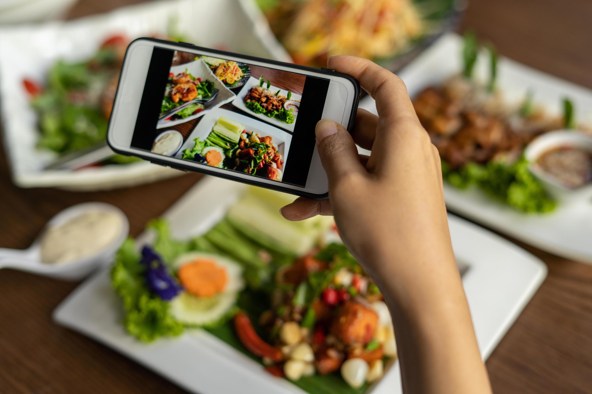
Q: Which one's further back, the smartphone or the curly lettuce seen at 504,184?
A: curly lettuce
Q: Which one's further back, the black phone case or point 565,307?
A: point 565,307
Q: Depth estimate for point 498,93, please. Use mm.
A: 581
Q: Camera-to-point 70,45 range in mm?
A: 595
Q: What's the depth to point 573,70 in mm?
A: 634
